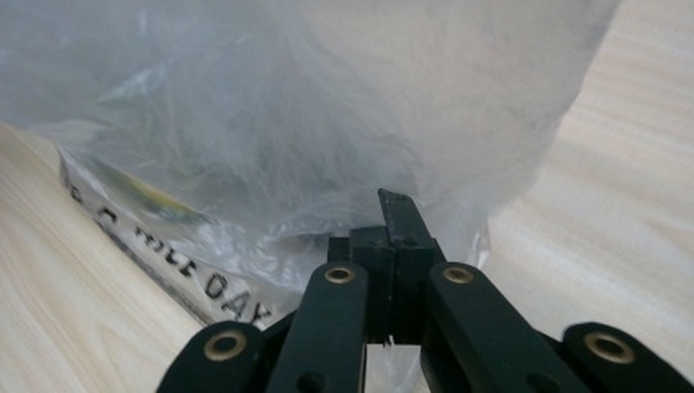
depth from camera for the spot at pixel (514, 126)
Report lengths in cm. 18.3 cm
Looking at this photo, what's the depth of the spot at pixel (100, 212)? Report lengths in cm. 22.4 cm
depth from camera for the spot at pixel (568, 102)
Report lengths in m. 0.191 m
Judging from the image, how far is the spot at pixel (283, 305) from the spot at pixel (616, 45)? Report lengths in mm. 238 mm
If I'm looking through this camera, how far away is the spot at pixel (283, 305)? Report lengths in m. 0.173 m
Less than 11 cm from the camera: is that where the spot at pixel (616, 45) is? No
